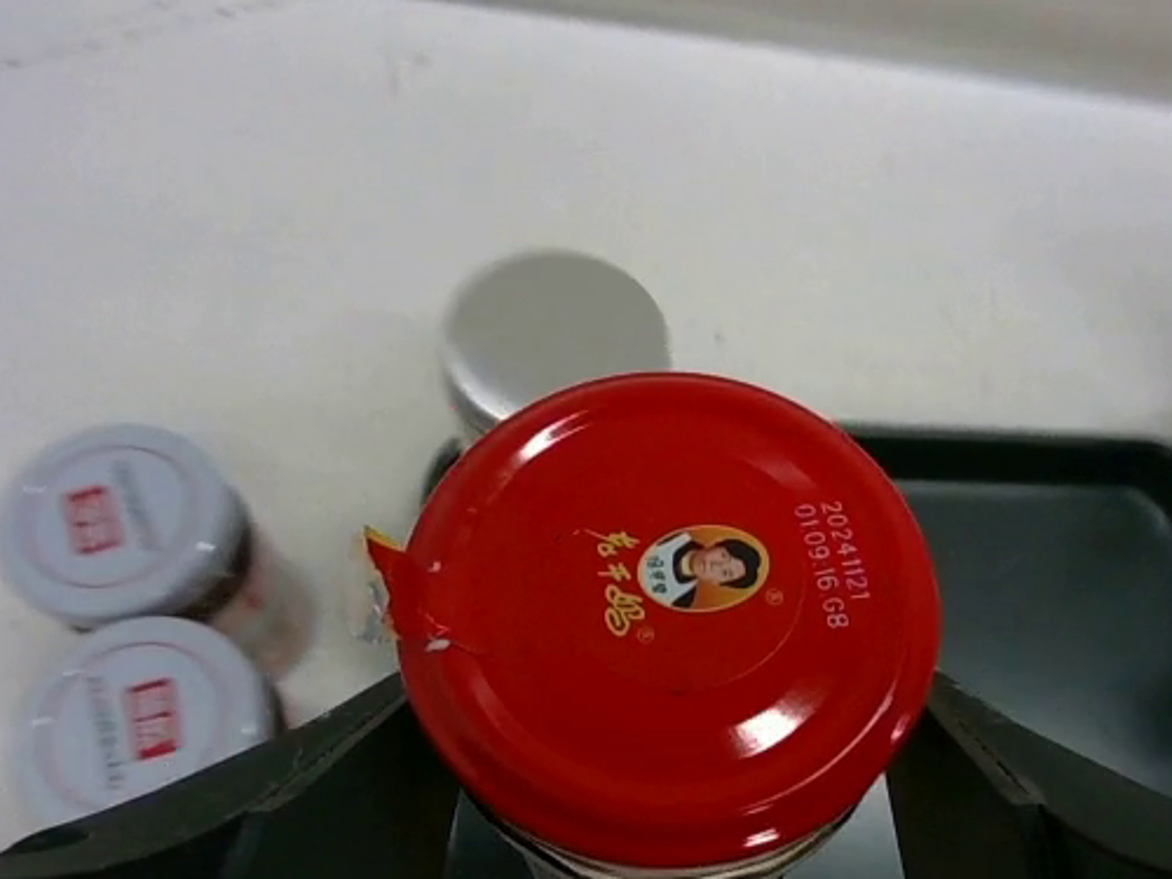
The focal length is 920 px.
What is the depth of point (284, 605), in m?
0.32
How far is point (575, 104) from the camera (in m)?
0.47
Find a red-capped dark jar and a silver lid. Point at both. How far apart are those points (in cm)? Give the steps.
Red-capped dark jar: at (664, 594), depth ~ 11.1 cm
Silver lid: at (540, 324), depth ~ 23.4 cm
Gap across the image ~ 7.6 cm
Depth gap = 23.4 - 11.1 = 12.3 cm
Distance = sqrt(gap across the image**2 + depth gap**2) = sqrt(7.6**2 + 12.3**2) = 14.5 cm
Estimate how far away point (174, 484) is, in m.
0.26
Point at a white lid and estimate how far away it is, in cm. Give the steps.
Location: (118, 523)
Edges: (37, 605), (195, 448)
Size in pixels = sqrt((195 - 37)**2 + (605 - 448)**2) = 223 px
True size ~ 5.9 cm
Depth = focal length * true size / size in pixels = 920 * 5.9 / 223 = 24.3 cm
